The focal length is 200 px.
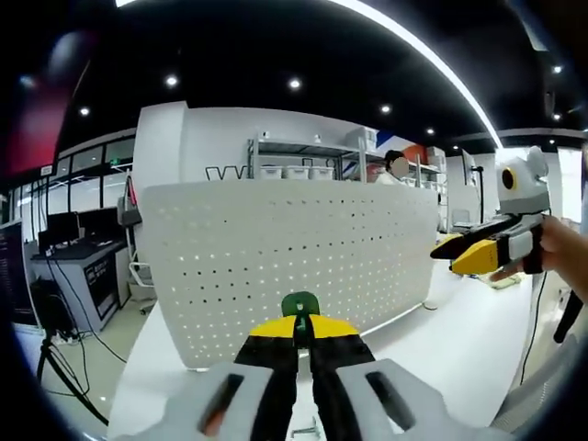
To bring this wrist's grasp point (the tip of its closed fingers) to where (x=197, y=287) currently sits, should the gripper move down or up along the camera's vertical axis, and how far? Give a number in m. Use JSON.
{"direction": "down", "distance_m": 0.050}

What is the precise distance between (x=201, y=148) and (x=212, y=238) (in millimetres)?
2627

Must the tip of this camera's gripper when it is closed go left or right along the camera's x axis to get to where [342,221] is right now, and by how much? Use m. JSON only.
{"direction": "right", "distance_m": 0.083}

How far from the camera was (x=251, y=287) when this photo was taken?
307 millimetres

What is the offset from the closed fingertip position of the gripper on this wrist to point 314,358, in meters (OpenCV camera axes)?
(0.009, 0.001, -0.063)

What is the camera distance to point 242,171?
8.446 feet

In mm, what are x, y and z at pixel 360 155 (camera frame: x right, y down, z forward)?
(861, -971, 2506)

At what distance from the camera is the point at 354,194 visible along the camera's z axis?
360 mm

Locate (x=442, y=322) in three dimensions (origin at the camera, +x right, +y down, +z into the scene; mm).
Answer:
(409, 279, 388)

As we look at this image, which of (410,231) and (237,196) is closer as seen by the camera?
(237,196)

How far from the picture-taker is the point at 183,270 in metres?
0.263

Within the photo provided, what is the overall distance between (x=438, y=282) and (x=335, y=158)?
9.112 ft

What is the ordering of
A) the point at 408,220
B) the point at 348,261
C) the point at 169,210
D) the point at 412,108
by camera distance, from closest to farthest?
the point at 169,210 < the point at 348,261 < the point at 408,220 < the point at 412,108

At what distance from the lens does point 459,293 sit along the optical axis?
1.675 feet

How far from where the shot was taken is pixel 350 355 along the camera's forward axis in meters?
0.061

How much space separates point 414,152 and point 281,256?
495.0 centimetres

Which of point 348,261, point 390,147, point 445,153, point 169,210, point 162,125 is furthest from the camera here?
point 445,153

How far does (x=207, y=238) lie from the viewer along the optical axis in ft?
0.898

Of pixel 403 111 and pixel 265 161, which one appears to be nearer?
pixel 265 161

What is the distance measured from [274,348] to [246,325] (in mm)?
287

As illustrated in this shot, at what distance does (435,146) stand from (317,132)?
3653mm

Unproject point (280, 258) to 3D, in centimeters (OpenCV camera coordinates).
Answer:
(-3.1, 5.6, 32.0)

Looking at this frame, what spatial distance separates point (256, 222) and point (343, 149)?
2.514 m

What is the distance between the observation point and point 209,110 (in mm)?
2281

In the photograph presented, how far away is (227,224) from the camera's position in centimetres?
28.3

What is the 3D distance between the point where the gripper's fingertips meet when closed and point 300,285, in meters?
0.223

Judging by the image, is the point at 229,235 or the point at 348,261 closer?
the point at 229,235
